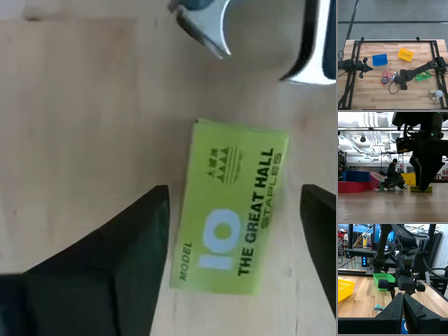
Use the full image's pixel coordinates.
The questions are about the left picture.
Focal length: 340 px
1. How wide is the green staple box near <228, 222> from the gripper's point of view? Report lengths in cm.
2.7 cm
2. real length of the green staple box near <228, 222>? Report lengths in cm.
5.2 cm
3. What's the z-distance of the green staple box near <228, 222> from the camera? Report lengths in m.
0.102 m
